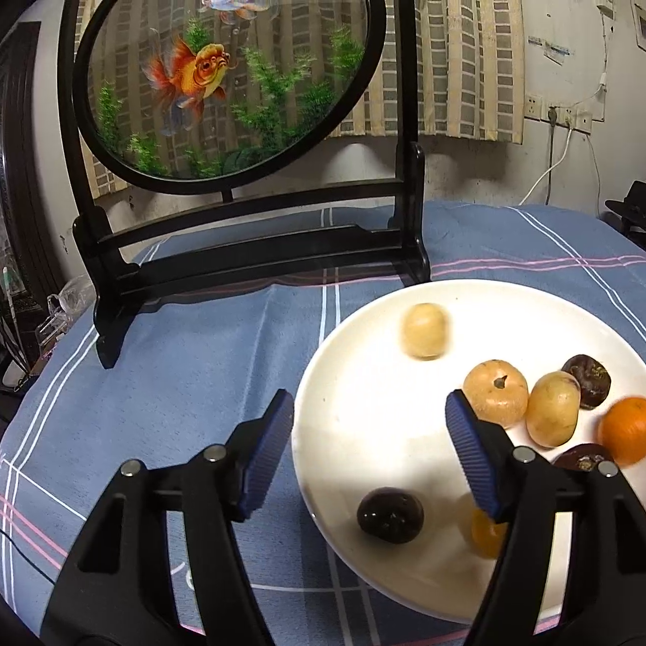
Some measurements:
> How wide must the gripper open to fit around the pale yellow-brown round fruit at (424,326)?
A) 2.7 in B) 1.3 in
B
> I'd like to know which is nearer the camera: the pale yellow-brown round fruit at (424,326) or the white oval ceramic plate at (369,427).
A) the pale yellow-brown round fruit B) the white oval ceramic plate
B
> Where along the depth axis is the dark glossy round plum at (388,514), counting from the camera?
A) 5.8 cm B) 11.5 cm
B
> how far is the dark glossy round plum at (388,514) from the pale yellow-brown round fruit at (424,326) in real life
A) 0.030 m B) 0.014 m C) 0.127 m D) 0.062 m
C
